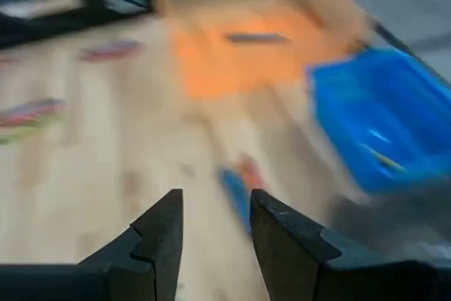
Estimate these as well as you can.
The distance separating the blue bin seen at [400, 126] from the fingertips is 12.8 inches.
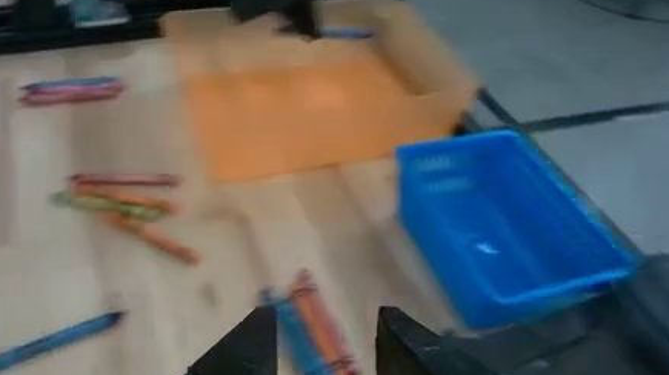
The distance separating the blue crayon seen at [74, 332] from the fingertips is 10.4 inches.
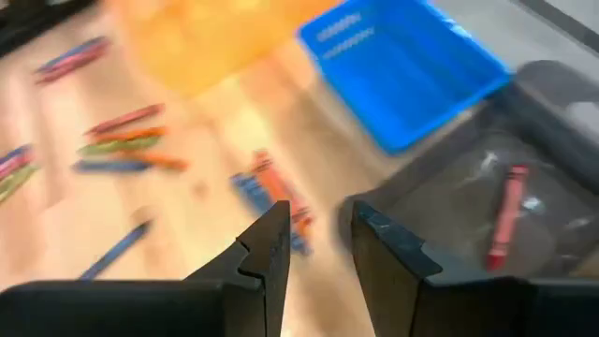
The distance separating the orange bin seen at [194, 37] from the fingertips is 14.1 inches.
